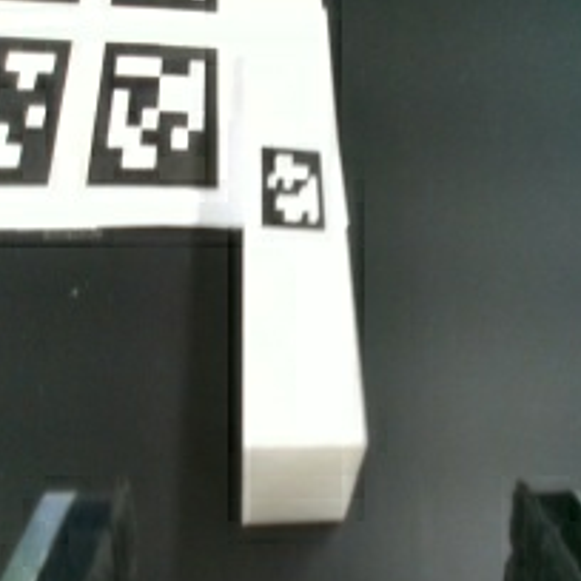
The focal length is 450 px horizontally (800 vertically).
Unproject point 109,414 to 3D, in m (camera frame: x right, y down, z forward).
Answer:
(-0.056, 0.022, 0.141)

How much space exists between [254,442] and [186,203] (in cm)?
7.9

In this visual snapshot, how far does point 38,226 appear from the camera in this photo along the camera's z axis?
162 millimetres

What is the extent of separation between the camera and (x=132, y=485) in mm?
134

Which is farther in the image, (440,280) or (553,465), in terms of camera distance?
(440,280)

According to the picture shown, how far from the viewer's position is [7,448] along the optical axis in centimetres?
13.5

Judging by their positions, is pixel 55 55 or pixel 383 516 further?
pixel 55 55

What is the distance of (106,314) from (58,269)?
0.81 inches

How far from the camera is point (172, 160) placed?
17.8cm

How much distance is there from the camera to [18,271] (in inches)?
6.10

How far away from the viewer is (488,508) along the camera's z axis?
0.141 m

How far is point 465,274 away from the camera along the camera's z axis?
172 millimetres

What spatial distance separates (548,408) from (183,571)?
0.125m

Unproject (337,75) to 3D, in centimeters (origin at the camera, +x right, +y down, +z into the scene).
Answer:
(2.1, -5.5, 20.5)

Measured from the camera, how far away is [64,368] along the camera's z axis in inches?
5.70

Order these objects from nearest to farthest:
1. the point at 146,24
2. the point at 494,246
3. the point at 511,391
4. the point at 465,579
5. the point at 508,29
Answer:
the point at 465,579 → the point at 511,391 → the point at 494,246 → the point at 146,24 → the point at 508,29

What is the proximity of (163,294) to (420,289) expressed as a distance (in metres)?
0.093

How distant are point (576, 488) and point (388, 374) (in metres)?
0.064

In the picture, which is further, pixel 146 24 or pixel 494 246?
pixel 146 24

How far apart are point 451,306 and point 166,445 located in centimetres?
10.4

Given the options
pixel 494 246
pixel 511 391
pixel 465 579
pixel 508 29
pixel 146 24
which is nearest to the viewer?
pixel 465 579

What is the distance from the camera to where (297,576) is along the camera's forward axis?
0.129 m

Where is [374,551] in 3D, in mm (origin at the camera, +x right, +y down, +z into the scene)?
(25, 44, 134)
